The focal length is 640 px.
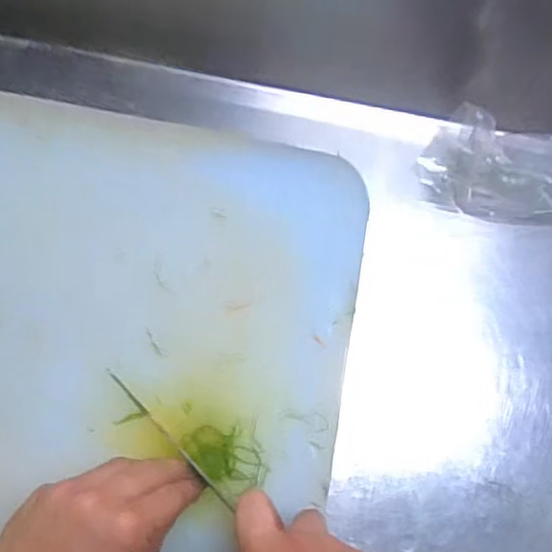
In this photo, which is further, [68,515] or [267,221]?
[267,221]

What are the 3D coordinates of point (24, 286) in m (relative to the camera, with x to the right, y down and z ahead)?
(-0.167, 0.010, 0.444)

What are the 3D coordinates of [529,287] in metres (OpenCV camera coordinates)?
(0.194, 0.010, 0.490)

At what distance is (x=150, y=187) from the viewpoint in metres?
0.461

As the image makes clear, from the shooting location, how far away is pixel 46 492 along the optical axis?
0.335 meters

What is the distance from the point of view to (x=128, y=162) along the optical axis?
466 mm

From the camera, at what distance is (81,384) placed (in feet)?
1.413

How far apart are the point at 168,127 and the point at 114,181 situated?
0.052 m

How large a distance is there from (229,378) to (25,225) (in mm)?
169

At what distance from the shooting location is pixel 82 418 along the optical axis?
428 millimetres

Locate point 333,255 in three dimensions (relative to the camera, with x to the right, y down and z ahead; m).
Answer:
(0.040, -0.012, 0.455)

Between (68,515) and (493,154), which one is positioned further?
(493,154)

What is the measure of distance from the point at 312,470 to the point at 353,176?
0.681 feet

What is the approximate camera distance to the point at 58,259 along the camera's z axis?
45.0 centimetres

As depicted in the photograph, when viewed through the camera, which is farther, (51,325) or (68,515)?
(51,325)

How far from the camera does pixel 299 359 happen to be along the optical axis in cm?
43.6

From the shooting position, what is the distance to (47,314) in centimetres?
44.1

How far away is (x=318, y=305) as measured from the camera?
445 mm

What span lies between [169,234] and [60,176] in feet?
0.267

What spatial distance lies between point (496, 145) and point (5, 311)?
35.1cm

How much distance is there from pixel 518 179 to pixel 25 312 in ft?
1.168
